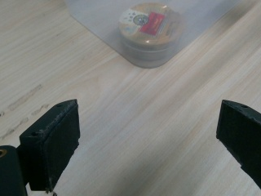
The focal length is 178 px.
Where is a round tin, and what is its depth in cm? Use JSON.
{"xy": [150, 31], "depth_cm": 18.9}
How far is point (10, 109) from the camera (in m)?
0.182
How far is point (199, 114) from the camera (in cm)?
16.9
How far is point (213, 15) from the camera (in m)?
0.235
